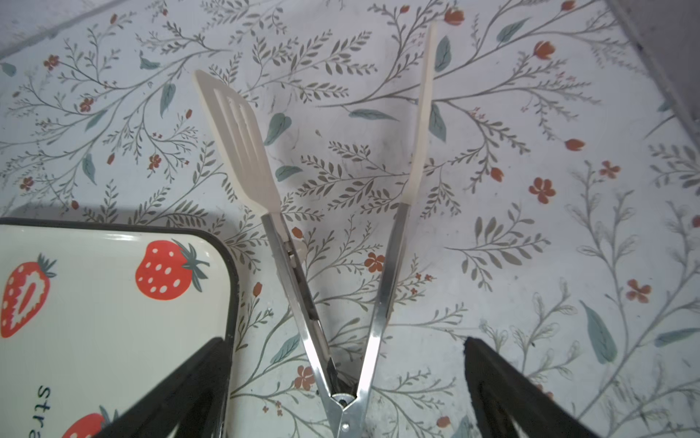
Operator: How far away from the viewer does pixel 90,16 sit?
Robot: ~26.8 centimetres
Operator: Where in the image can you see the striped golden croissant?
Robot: This image doesn't seem to have a striped golden croissant in it.
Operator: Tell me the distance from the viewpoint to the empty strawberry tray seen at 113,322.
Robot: ~19.6 centimetres
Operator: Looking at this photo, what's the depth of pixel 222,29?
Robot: ~24.0 centimetres
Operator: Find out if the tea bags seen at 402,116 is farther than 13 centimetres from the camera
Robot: No tea bags in view, so I can't say.
